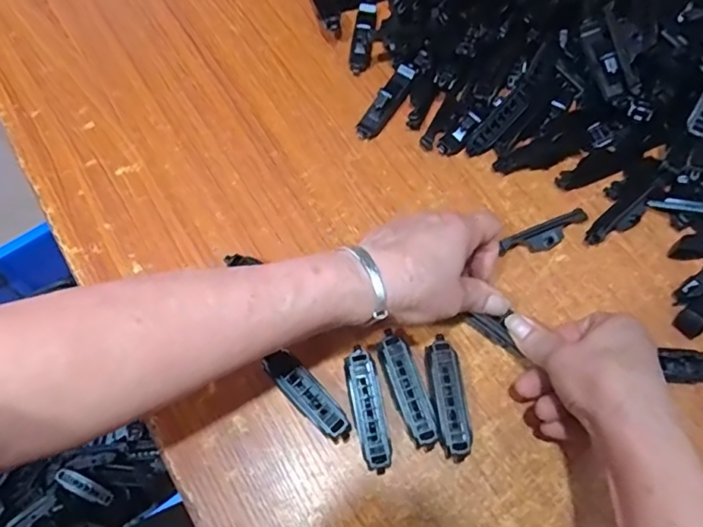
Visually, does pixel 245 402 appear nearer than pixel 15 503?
Yes

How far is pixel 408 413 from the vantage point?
14.59 inches

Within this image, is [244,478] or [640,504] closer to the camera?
[640,504]

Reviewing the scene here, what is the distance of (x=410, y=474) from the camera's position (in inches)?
14.60

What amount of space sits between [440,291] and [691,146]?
257 mm

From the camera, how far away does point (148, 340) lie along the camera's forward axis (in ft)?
0.881

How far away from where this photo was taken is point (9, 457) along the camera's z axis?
24.9cm

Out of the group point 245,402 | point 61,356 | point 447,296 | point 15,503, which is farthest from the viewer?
point 15,503

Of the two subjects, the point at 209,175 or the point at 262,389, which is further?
the point at 209,175

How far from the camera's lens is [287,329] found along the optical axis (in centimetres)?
30.2

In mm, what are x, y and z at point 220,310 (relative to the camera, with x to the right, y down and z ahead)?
(-68, 24, 286)

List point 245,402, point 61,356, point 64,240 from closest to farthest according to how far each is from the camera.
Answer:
point 61,356 → point 245,402 → point 64,240

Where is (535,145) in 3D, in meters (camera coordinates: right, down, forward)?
(0.154, -0.098, 0.458)

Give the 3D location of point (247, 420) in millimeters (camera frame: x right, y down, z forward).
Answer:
(-73, 110, 384)

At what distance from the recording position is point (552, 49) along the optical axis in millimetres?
473

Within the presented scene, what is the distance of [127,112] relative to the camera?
0.481 meters

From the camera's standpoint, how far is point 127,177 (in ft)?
1.497

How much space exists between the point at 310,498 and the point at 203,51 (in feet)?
1.308

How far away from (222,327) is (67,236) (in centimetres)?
22.6

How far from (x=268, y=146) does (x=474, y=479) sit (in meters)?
0.309

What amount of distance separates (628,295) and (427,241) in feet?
0.626

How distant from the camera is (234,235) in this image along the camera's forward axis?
43.9cm

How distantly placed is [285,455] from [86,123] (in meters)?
0.330
